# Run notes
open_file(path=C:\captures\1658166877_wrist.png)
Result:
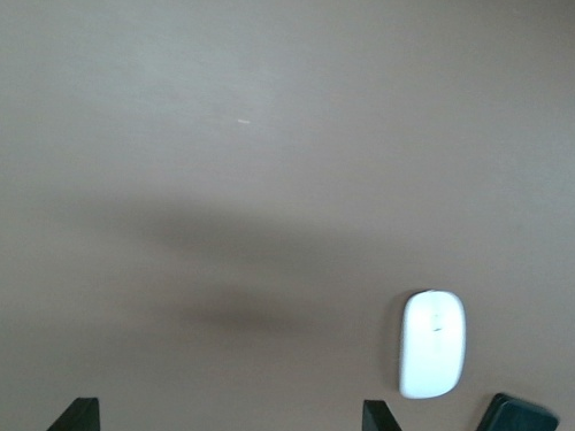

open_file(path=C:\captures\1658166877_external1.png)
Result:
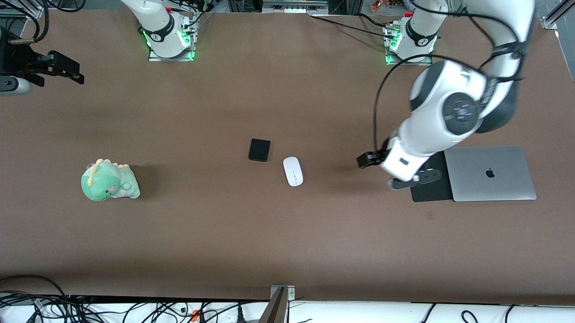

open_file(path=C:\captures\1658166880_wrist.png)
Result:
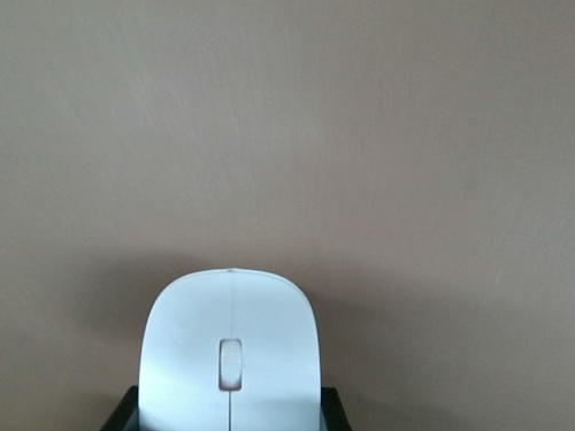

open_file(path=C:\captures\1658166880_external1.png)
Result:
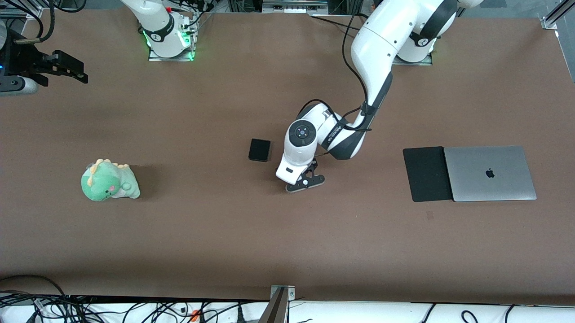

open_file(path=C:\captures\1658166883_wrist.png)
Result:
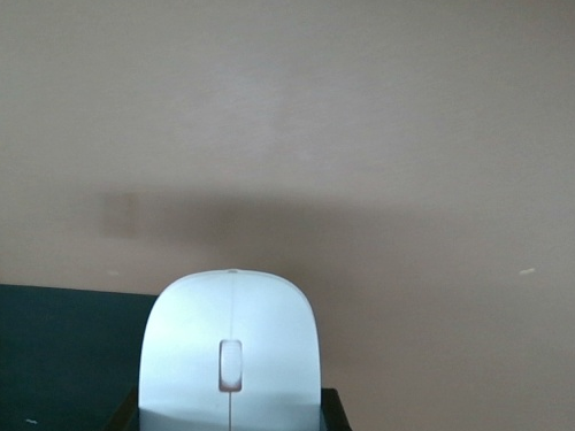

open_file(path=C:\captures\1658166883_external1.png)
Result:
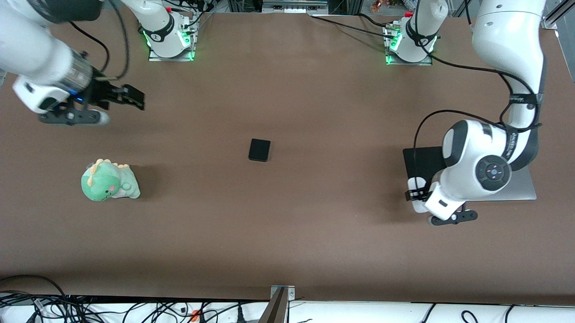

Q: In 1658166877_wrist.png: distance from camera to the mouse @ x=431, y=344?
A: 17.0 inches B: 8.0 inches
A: A
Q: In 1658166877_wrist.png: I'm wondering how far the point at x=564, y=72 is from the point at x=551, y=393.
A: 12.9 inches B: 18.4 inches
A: A
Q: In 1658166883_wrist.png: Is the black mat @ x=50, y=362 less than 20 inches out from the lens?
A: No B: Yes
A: B
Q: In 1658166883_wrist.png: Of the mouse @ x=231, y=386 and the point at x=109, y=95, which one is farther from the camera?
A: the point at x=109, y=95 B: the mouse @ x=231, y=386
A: A
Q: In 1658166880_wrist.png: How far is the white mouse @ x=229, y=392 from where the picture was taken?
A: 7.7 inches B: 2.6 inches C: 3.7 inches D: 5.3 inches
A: D
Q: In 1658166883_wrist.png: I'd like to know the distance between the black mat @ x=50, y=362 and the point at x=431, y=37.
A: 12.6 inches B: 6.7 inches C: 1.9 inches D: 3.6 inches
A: A
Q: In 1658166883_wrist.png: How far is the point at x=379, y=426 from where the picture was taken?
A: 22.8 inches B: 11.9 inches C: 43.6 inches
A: B
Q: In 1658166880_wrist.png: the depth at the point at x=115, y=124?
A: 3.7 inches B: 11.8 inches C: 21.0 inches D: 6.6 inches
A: D
